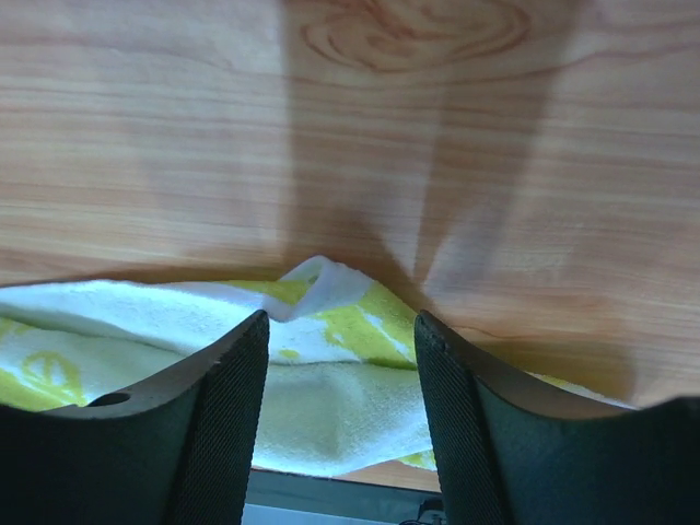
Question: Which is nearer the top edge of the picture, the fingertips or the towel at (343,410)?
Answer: The fingertips.

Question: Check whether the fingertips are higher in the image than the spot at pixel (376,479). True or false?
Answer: True.

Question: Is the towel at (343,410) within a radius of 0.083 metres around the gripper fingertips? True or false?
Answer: True.

